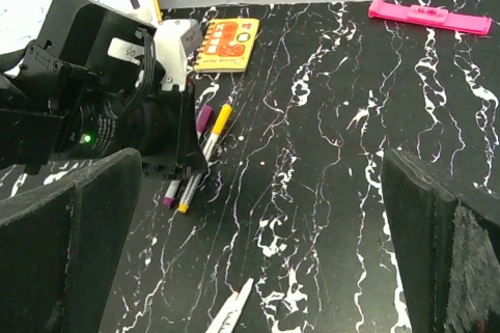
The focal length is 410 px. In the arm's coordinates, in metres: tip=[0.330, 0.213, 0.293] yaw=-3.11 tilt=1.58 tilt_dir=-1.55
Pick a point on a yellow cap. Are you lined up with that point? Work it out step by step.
Yellow cap: pixel (225, 111)
Going straight down, the gripper lands at: (349, 324)
Error right in the picture ≈ -0.123 m
Error up in the picture ≈ 0.252 m
Picture right, in the arm's axes = (cos(yaw), sin(yaw)) = (cos(-3.11), sin(-3.11)) = (-1.000, -0.032)
Picture up, in the arm's axes = (-sin(yaw), cos(yaw)) = (0.032, -1.000)
Move = error right × picture right + error up × picture up = -0.123 × (-1.000, -0.032) + 0.252 × (0.032, -1.000) = (0.131, -0.248) m
Goal = tip + move = (0.330, 0.213) + (0.131, -0.248) = (0.461, -0.035) m
Length of the move = √(0.131² + (-0.248)²) = 0.280 m
Lined up (within 0.02 m)? 0.280 ≥ 0.02, so no
